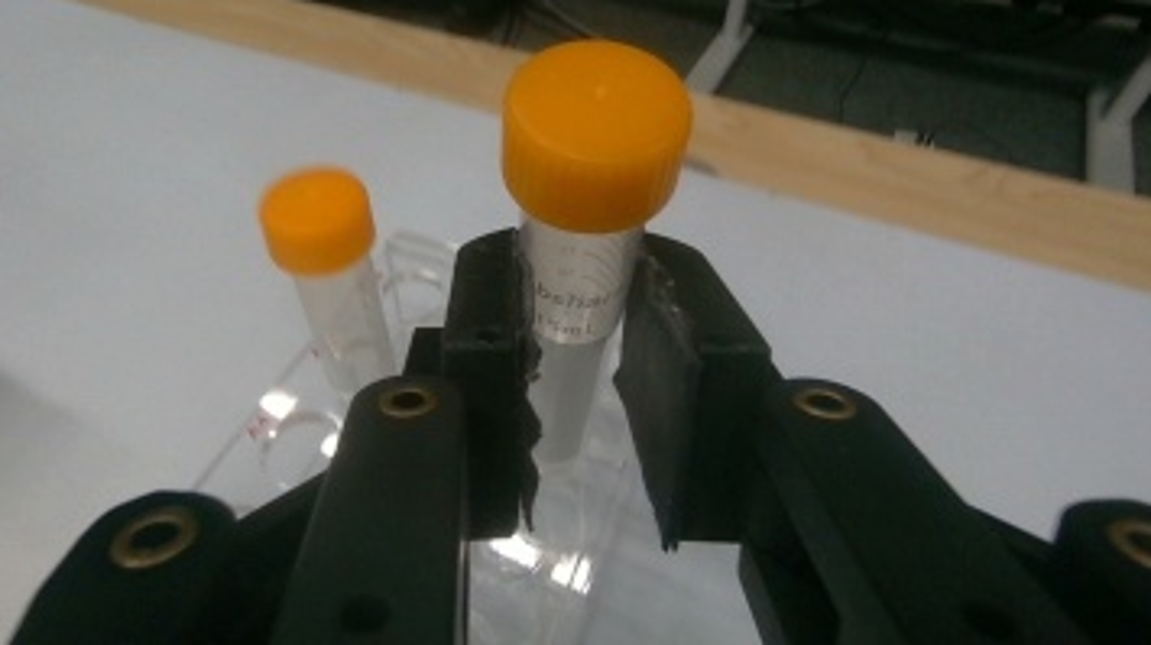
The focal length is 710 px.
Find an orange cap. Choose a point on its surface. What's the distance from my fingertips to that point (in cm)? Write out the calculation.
Where the fingertips would meet: pixel (560, 296), depth ~ 11.2 cm
Orange cap: pixel (598, 102), depth ~ 6.4 cm
Ahead = object depth - fingertip depth = 6.4 - 11.2 = -4.8 cm
Right of the fingertips ~ 0.0 cm
Down from the fingertips ~ -2.0 cm
Total distance = sqrt(ahead**2 + right**2 + down**2) = sqrt((-4.8)**2 + 0.0**2 + (-2.0)**2) = 5.2 cm
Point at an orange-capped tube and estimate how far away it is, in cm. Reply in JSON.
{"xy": [316, 205], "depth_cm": 13.1}
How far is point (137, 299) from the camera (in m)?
0.279
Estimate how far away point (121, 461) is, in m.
0.228
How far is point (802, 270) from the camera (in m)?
0.282
